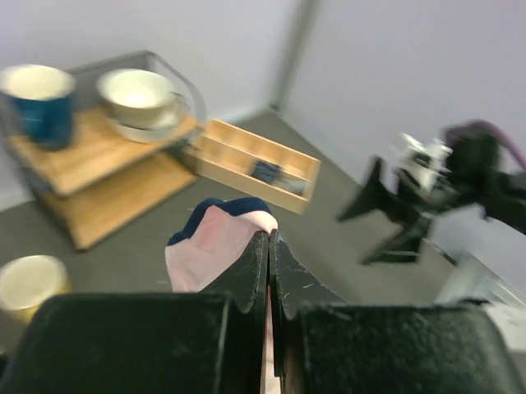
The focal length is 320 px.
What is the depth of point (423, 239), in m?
0.423
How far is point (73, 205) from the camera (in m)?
0.637
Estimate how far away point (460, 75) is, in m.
0.689
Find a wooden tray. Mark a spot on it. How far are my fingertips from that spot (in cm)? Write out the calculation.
Where the fingertips would meet: pixel (269, 238), depth ≈ 14.9 cm
Wooden tray: pixel (228, 149), depth ≈ 81.1 cm
Forward = object depth − fingertip depth = 81.1 − 14.9 = 66.2 cm
Right of the fingertips ≈ -9.7 cm
Down from the fingertips ≈ -14.0 cm
Total distance = √(forward² + right² + down²) = √(66.2² + (-9.7)² + (-14.0)²) = 68.4 cm
